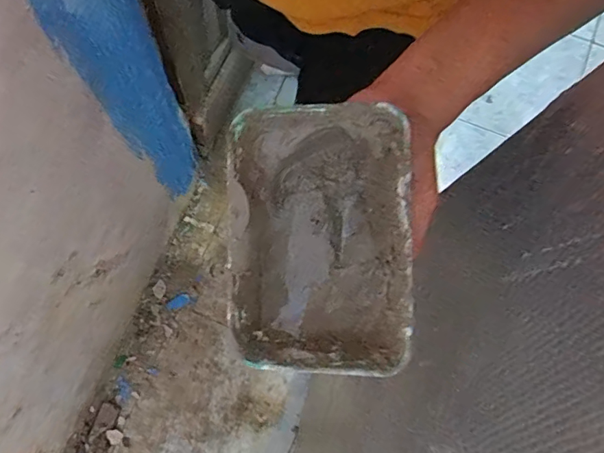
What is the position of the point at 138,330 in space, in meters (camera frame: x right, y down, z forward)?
(-0.424, 0.270, 1.152)

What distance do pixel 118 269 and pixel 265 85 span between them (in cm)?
70.8

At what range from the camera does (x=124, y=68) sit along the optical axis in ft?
2.190

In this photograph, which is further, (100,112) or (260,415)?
(260,415)

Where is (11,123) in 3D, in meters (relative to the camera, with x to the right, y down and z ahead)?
(-0.325, -0.115, 0.479)

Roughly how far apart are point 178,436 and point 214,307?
0.323m

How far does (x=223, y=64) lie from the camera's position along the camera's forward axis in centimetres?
111.1

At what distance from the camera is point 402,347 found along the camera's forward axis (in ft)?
0.966

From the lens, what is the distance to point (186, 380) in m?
1.139

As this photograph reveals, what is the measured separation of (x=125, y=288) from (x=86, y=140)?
0.474 m

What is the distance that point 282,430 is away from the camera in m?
1.120

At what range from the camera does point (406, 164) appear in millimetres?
292

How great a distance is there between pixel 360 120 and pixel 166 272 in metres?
0.996

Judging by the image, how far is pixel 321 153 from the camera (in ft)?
1.089

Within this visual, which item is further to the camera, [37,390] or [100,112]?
[37,390]

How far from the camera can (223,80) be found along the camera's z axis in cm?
113.3

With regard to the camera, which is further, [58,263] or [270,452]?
[270,452]

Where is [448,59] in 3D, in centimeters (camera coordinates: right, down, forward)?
(9.8, -11.4, 32.9)

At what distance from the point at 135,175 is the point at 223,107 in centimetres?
42.7

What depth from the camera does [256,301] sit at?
0.325 metres

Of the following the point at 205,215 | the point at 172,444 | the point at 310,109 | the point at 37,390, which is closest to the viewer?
the point at 310,109

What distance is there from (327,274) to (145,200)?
28.14 inches

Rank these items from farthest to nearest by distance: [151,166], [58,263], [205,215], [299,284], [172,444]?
1. [205,215]
2. [172,444]
3. [151,166]
4. [58,263]
5. [299,284]
